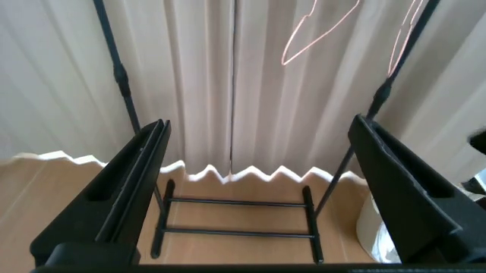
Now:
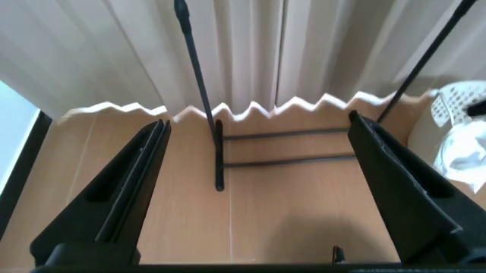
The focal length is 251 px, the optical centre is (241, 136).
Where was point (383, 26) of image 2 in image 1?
[326, 112]
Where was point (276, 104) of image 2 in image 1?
[231, 169]
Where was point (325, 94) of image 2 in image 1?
[281, 166]
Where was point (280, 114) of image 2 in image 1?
[236, 181]
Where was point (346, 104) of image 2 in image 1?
[301, 178]
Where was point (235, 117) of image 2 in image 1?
[189, 178]
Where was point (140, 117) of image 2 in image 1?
[93, 169]
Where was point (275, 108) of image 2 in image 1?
[230, 174]
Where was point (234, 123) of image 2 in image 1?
[187, 186]
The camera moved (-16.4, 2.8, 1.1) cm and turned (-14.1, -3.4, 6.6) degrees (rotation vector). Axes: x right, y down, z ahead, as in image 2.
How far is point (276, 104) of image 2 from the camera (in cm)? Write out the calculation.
Match in image 1: (231, 169)
Lens distortion: small
With the camera's turn undone = (231, 169) rotated by (14.1, 3.4, -6.6) degrees = (246, 107)
Shift in x = 246 − 276 = -30 px
Pixels from centre = 246 − 241 = 5 px
Depth = (focal length × move right − pixels from centre × move ahead) / shift = (251 × (-16.4) − 5 × 1.1) / (-30) = (-4116.4 − 5.5) / (-30) = -4121.9 / (-30) = 137.4 cm
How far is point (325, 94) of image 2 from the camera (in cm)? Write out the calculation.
Match in image 1: (281, 166)
Lens distortion: small
With the camera's turn undone = (281, 166) rotated by (14.1, 3.4, -6.6) degrees = (296, 98)
Shift in x = 296 − 325 = -29 px
Pixels from centre = 296 − 241 = 55 px
Depth = (focal length × move right − pixels from centre × move ahead) / shift = (251 × (-16.4) − 55 × 1.1) / (-29) = (-4116.4 − 60.5) / (-29) = -4176.9 / (-29) = 144.0 cm
